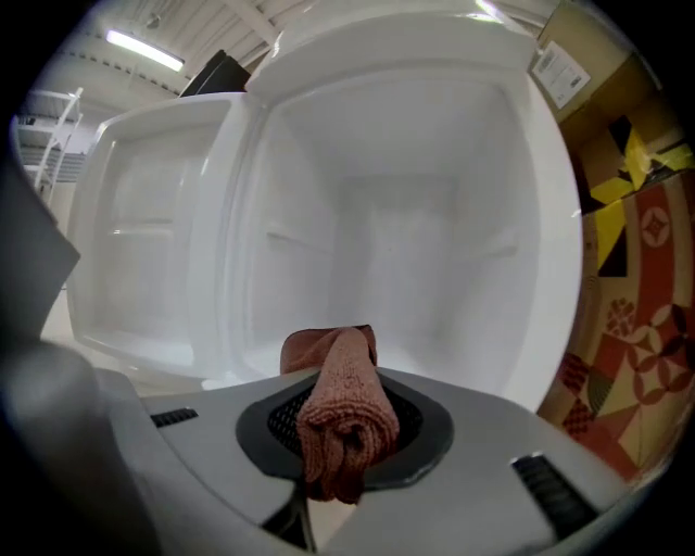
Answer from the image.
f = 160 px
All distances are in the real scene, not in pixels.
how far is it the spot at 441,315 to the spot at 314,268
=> Approximately 19.9 cm.
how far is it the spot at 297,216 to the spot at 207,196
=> Approximately 10.5 cm.
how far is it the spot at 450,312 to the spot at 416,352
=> Approximately 7.9 cm.
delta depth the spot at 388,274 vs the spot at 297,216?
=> 4.9 cm, approximately.
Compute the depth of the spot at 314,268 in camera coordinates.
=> 24.2 cm.
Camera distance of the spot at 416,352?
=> Roughly 22.6 cm.
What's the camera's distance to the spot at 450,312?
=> I'd say 20.8 cm.
